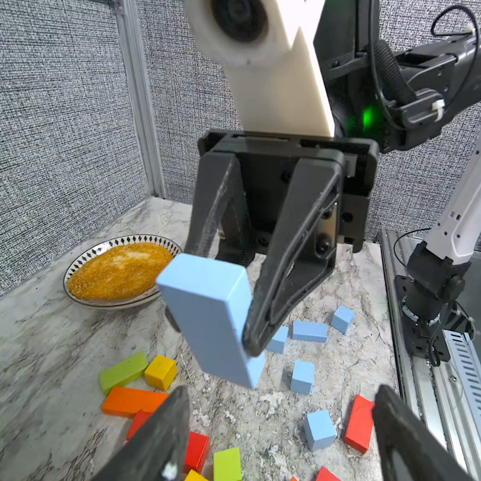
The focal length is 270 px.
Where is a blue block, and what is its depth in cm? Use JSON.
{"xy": [203, 286], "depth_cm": 10.0}
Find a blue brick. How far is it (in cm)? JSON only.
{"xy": [307, 331], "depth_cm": 46.0}
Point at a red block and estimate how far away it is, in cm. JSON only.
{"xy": [198, 448], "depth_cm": 30.1}
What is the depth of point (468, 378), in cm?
43.5
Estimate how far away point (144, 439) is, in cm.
6.9
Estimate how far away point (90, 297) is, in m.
0.442
